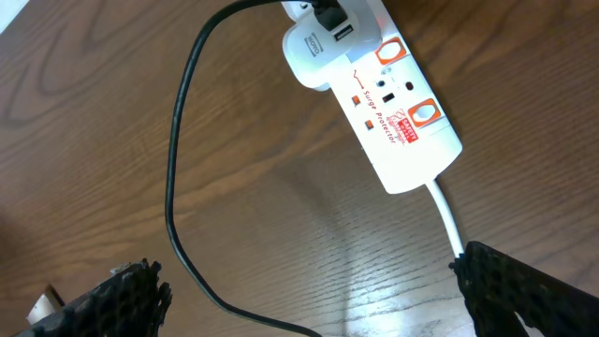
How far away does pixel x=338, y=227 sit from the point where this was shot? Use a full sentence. The distance from the camera to pixel x=338, y=227 is 0.283 m.
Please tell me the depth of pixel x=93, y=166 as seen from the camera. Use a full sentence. Pixel x=93, y=166 lies at roughly 0.388 m from the camera.
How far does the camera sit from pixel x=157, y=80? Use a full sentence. Pixel x=157, y=80 appears at a camera distance of 0.338 m.
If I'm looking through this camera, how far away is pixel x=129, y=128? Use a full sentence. Relative to the camera, pixel x=129, y=128 sits at a depth of 0.360 m.
